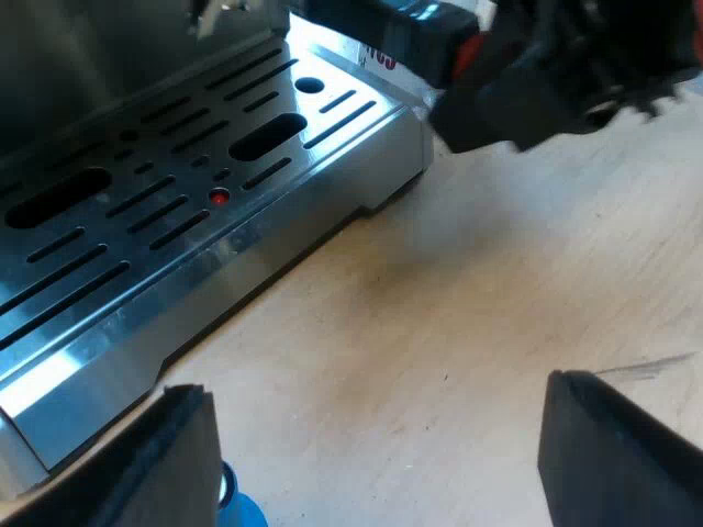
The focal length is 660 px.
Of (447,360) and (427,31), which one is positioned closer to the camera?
(427,31)

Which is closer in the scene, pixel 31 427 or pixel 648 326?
pixel 31 427

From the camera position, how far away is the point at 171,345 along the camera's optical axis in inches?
12.35

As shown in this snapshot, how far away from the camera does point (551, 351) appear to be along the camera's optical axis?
37.7 centimetres

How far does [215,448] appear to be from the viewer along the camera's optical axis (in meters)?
0.119

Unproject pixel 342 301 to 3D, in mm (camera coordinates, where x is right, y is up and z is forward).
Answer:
(-11, -12, 383)

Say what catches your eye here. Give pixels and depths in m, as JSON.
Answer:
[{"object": "bare wooden table", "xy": [439, 329], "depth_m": 0.378}, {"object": "blue tamper", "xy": [240, 511], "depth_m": 0.242}, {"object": "espresso machine", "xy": [77, 66], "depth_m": 0.351}]

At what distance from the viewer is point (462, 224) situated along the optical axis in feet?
1.438

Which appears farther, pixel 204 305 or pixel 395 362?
pixel 395 362

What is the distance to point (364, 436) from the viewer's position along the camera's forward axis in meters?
0.328

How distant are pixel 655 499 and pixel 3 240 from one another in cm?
30.7

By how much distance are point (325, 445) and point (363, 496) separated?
31 millimetres

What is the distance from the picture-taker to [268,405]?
333mm

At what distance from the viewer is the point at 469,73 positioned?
0.262 metres

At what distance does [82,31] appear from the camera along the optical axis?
34.3 centimetres

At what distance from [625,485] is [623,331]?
32.9 cm

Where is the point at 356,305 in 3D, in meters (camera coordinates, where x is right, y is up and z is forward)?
(-0.002, -0.015, 0.382)

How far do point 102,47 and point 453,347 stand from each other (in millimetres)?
249
